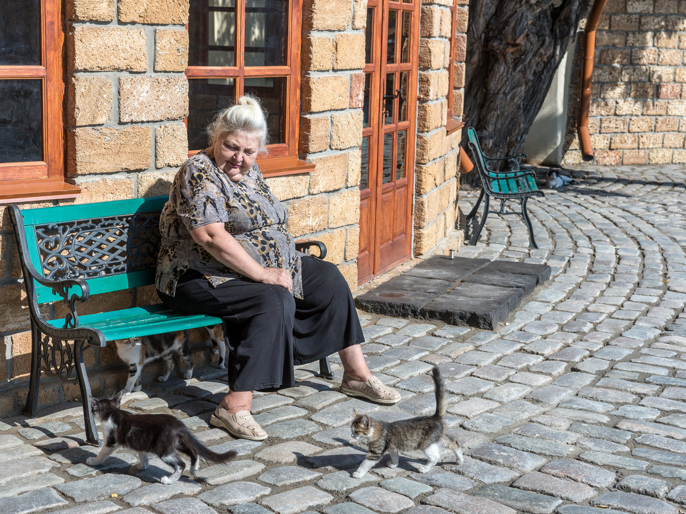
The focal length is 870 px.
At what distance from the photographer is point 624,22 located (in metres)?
14.0

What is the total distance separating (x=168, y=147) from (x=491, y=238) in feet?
15.9

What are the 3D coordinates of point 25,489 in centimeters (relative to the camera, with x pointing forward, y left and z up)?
(335, 122, -89)

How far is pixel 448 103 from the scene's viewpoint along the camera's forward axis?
8952 mm

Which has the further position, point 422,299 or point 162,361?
point 422,299

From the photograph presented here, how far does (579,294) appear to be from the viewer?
263 inches

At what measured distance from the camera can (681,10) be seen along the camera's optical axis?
563 inches

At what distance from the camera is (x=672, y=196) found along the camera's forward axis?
1161cm

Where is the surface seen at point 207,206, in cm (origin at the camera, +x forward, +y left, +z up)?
(405, 63, 23)

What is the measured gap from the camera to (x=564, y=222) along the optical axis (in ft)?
32.0

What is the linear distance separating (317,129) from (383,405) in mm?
1887

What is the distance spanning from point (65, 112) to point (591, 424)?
2922 millimetres

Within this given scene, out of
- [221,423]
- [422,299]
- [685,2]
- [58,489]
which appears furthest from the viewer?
[685,2]

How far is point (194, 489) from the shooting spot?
340 cm

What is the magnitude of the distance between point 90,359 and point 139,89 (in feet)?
4.49

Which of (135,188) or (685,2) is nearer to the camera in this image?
(135,188)

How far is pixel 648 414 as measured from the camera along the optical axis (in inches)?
171

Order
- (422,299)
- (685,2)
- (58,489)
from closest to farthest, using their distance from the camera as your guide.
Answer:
1. (58,489)
2. (422,299)
3. (685,2)

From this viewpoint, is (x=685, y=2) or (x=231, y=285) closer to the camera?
(x=231, y=285)

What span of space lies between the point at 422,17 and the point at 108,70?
12.7ft

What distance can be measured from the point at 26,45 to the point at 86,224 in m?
0.86

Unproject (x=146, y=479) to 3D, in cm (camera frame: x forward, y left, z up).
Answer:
(346, 78, -89)

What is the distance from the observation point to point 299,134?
17.8 ft
